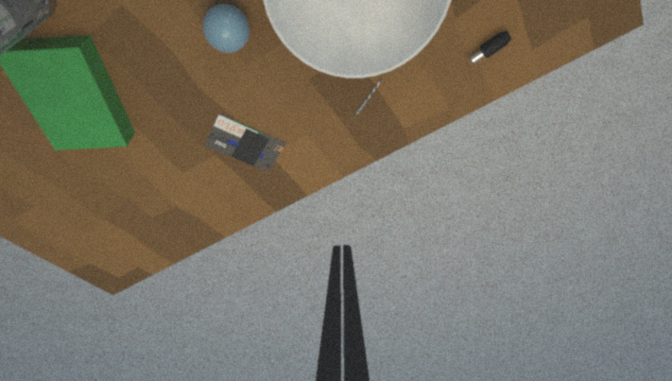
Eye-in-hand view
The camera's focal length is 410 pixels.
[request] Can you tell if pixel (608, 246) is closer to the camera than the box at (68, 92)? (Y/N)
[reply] N
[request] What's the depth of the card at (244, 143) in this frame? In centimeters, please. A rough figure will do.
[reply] 51 centimeters
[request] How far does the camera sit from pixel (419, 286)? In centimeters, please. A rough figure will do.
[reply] 229 centimeters
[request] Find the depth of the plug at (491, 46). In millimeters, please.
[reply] 418 millimeters
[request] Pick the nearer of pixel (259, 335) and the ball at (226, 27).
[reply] the ball at (226, 27)
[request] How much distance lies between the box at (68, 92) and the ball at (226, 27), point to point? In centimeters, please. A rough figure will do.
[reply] 19 centimeters
